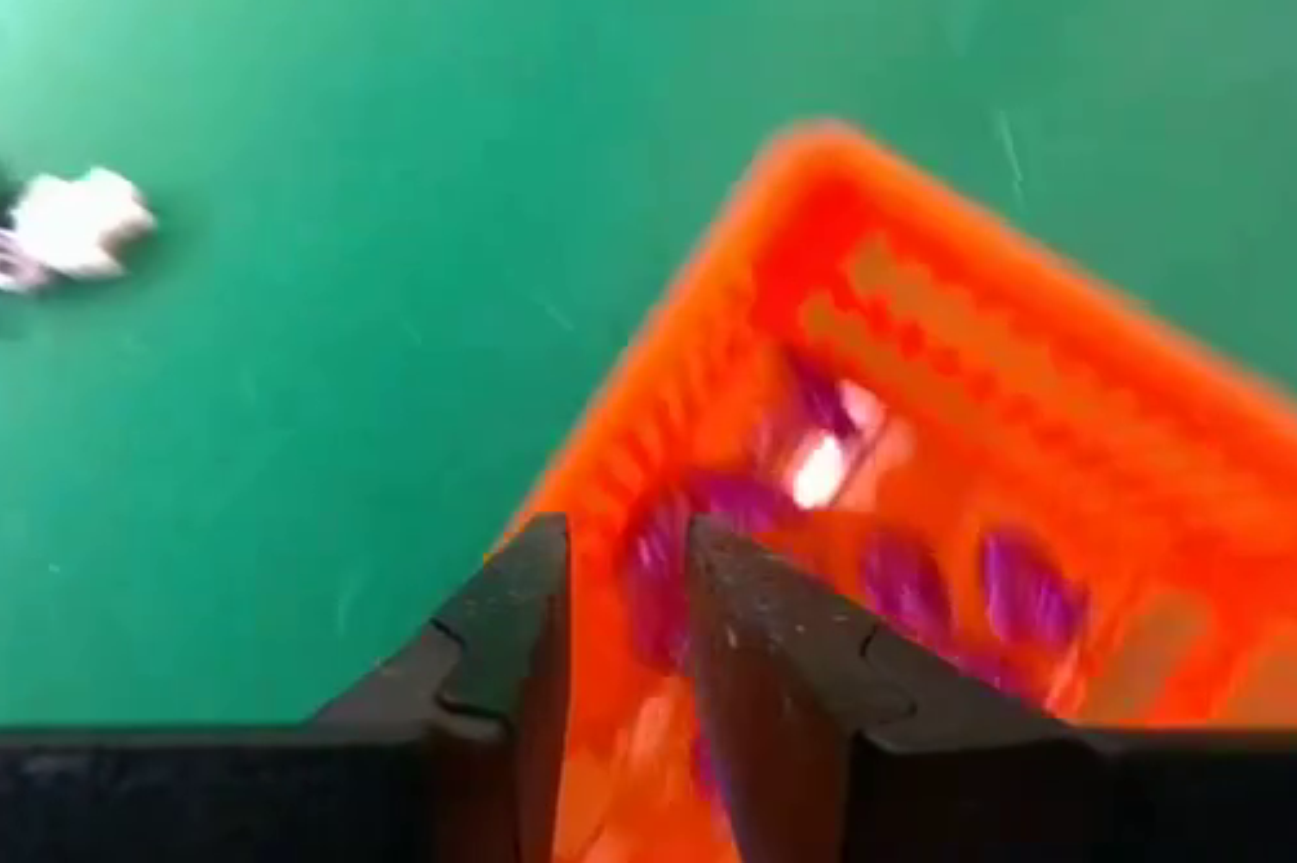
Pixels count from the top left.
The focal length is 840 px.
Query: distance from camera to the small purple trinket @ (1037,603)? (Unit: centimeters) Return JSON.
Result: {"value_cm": 15.8}
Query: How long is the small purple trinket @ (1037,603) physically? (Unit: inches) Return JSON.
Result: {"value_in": 0.9}
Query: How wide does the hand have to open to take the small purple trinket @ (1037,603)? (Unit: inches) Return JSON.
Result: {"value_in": 0.6}
